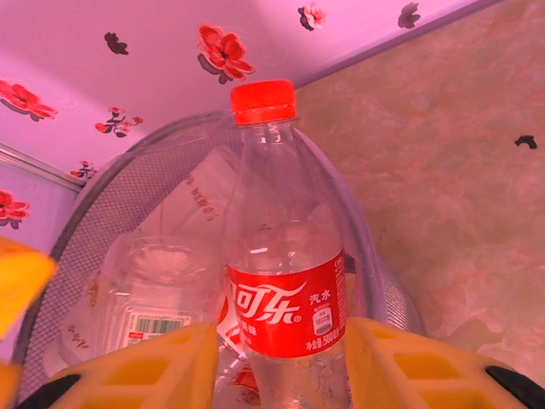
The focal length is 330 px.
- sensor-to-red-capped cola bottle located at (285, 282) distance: 15 cm.
